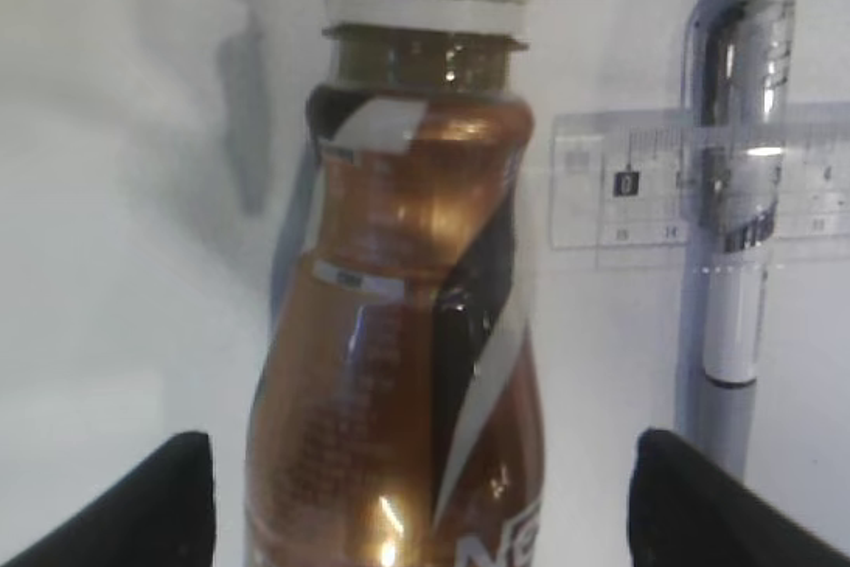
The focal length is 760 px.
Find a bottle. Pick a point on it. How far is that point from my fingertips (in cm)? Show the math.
Where the fingertips would meet: at (422, 486), depth ≈ 12.0 cm
Bottle: at (395, 480), depth ≈ 12.4 cm
Ahead = object depth − fingertip depth = 12.4 − 12.0 = 0.4 cm
Right of the fingertips ≈ -0.4 cm
Down from the fingertips ≈ 0.0 cm
Total distance = √(ahead² + right² + down²) = √(0.4² + (-0.4)² + 0.0²) = 0.6 cm
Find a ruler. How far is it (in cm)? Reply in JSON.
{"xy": [630, 182], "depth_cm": 16.1}
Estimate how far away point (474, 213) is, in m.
0.12
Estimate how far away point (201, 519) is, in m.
0.11
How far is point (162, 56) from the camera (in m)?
0.15
